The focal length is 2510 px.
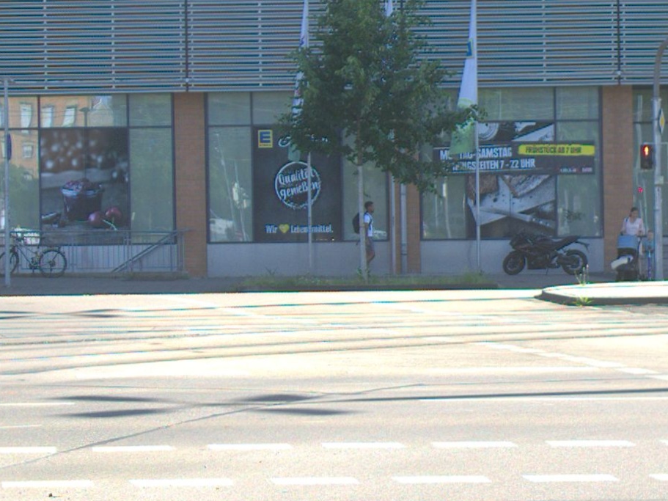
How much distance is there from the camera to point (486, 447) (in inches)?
594

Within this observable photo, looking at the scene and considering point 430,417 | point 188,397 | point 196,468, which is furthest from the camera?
point 188,397

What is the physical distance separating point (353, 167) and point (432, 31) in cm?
392

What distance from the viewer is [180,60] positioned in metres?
62.6

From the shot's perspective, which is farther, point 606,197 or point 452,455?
point 606,197

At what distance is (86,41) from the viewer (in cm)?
6270

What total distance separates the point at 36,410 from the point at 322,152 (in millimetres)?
43368

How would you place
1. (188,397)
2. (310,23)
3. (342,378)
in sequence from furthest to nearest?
(310,23) > (342,378) > (188,397)

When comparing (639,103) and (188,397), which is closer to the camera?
(188,397)

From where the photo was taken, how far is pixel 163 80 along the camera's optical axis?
205ft

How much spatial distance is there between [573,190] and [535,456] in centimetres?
4858

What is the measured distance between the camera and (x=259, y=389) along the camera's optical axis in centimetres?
1942

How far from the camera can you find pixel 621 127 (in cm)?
6293

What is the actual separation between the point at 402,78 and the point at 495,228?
4421mm

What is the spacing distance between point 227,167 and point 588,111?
915 centimetres

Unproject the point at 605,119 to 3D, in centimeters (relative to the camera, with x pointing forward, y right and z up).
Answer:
(6299, 679, 327)

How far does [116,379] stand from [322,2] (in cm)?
4247

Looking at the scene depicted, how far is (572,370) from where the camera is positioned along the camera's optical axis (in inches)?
844

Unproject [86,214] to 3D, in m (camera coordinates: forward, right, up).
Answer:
(63.32, -6.26, 0.90)

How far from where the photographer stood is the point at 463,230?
6309cm

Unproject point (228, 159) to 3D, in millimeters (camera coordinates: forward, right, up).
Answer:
(63213, -2664, 2280)

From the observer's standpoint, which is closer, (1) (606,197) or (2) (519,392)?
(2) (519,392)

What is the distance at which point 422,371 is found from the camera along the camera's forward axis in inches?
841
